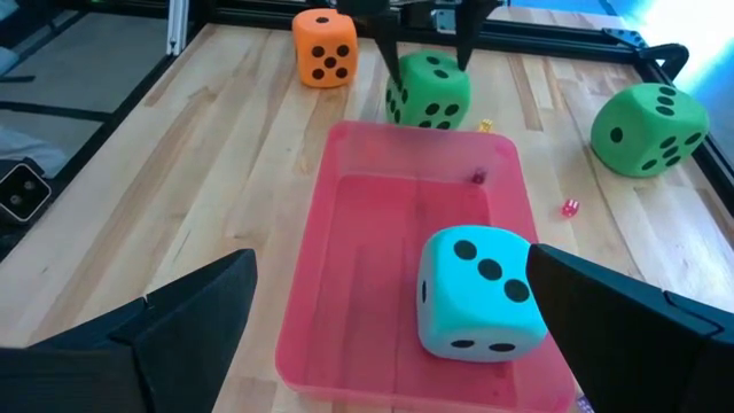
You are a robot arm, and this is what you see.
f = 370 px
If a detector's box slid from the teal die at (479, 320) onto the bright green die at (650, 124) by mistake, did it slide right or left? Answer in JSON.
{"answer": "right"}
If the robot pushed the teal die at (479, 320) sideways toward the orange die at (325, 32), would it push to the left or right, as seen by the camera? Answer in JSON.
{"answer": "left"}
Would the teal die at (479, 320) need a longer hook than the orange die at (325, 32) to pull it in to the camera? Answer in JSON.
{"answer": "no"}
Does the bright green die at (650, 124) fail to be nearer the camera than the teal die at (479, 320)? Answer in JSON.
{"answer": "yes"}
To close the horizontal gap between the orange die at (325, 32) and the gripper by moving only the orange die at (325, 32), should it be shifted right or left? Answer in JSON.
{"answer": "right"}
